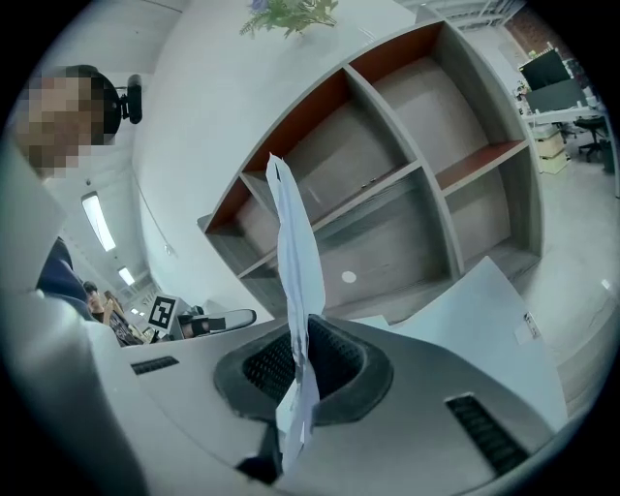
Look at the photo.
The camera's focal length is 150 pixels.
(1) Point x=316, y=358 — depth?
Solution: around 9.1 centimetres
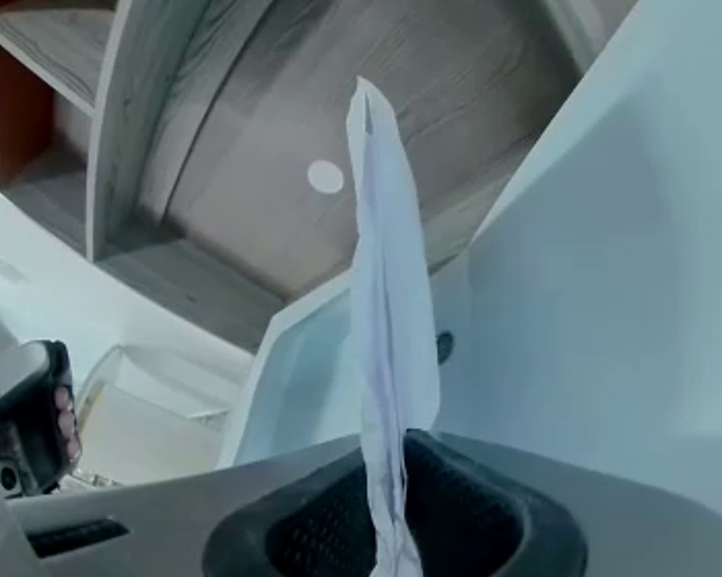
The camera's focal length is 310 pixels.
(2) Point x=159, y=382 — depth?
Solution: around 152.7 centimetres
